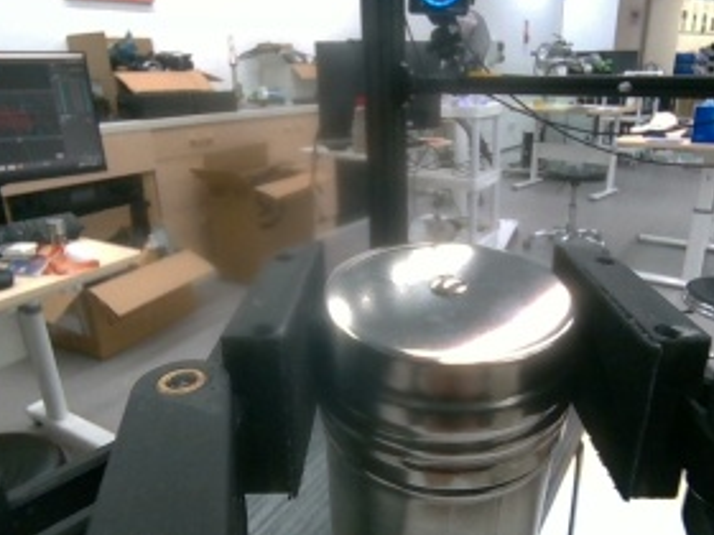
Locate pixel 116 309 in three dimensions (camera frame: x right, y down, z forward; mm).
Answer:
(-868, 153, 2044)

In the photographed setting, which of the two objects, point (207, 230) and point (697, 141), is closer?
point (697, 141)

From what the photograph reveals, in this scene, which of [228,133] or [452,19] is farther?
[228,133]

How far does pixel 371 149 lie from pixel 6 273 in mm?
868

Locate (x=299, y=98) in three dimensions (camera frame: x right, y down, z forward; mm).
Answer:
(-361, -1085, 3574)

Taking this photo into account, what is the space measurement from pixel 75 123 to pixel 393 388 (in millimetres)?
1694

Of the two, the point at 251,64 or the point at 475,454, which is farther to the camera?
the point at 251,64

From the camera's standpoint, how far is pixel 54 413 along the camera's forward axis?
5.438ft

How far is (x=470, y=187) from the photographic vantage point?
2617 millimetres

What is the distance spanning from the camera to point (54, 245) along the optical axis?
53.85 inches

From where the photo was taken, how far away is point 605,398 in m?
0.080

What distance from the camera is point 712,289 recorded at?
159.0 centimetres

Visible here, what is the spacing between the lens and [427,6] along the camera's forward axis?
1.123 m

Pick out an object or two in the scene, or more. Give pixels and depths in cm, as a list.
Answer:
- canister (442, 396): 6.9 cm

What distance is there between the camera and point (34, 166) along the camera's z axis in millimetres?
1490

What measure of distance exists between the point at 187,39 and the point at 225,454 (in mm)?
3527

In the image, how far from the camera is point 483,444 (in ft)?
0.233

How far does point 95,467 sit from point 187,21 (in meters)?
3.534
